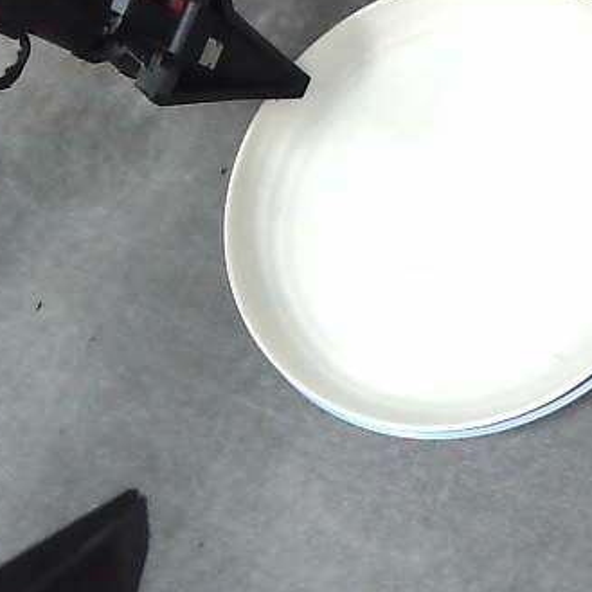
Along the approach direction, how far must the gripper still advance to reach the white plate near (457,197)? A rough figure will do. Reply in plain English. Around 27cm to go.
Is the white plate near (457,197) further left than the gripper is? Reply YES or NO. NO
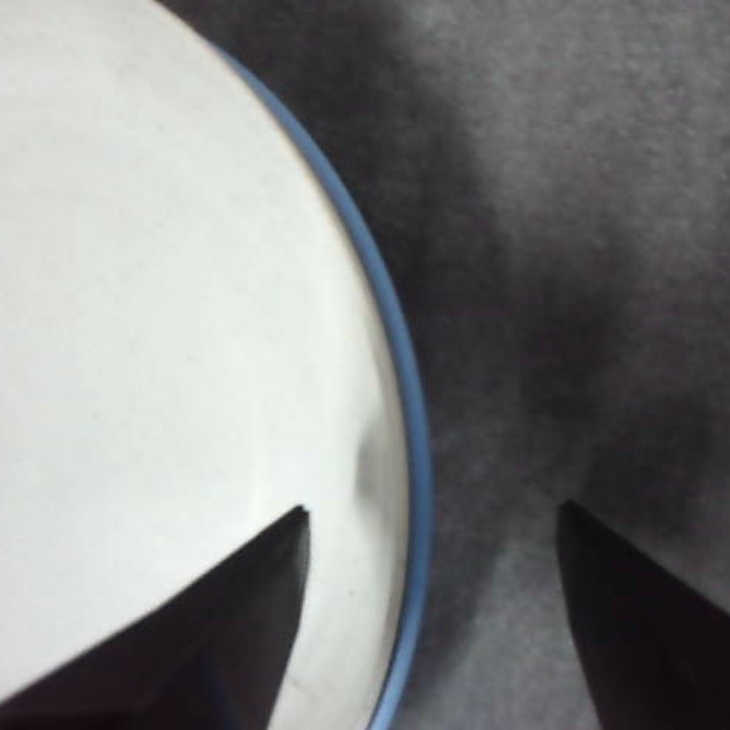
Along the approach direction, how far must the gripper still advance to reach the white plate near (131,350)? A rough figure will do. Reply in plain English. Around 4cm to go.
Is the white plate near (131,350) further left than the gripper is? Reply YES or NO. YES
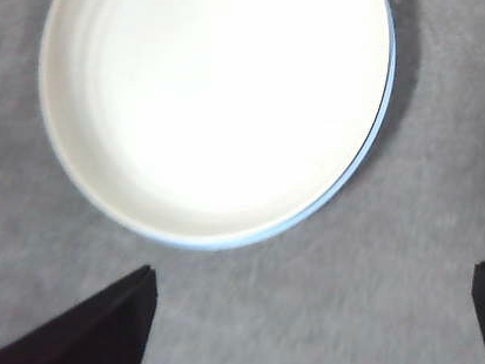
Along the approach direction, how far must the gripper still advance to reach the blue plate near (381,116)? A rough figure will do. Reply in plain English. Around 15cm to go.
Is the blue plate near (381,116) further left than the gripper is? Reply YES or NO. NO
